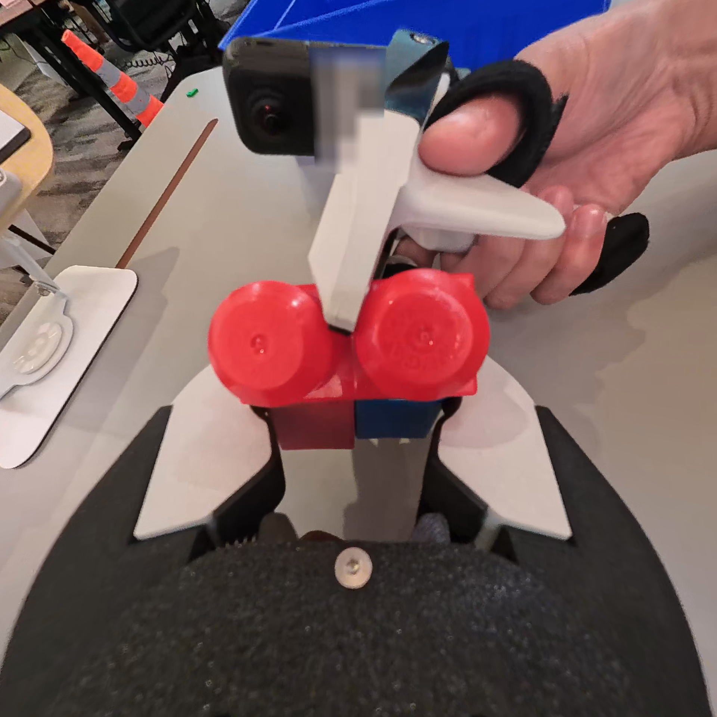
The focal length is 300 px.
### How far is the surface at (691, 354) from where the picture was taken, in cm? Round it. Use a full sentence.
In camera coordinates, the surface at (691, 354) has a depth of 16 cm.

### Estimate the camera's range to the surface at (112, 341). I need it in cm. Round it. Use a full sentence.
From the viewpoint of this photo, the surface at (112, 341) is 31 cm away.

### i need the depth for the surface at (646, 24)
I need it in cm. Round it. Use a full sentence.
The surface at (646, 24) has a depth from the camera of 11 cm.

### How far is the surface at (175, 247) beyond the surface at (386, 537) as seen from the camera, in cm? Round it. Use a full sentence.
The additional distance from the camera to the surface at (175, 247), beyond the surface at (386, 537), is 18 cm.

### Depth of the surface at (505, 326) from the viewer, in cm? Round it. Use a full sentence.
From the lens, the surface at (505, 326) is about 20 cm away.

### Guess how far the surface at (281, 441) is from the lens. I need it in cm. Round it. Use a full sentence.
In this image, the depth of the surface at (281, 441) is roughly 11 cm.

